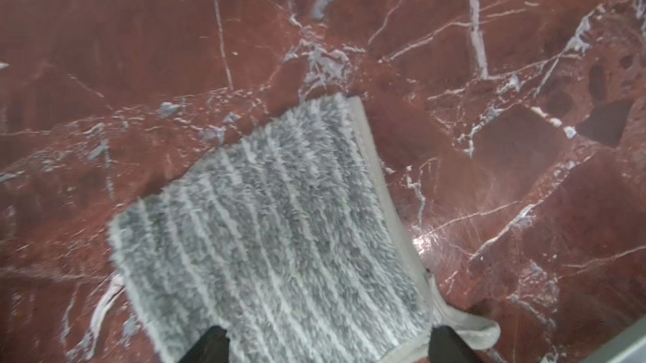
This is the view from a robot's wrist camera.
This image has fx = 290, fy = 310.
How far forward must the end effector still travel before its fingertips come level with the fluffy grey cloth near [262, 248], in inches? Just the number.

1.9

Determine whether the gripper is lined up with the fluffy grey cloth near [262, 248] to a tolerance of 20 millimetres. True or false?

False.

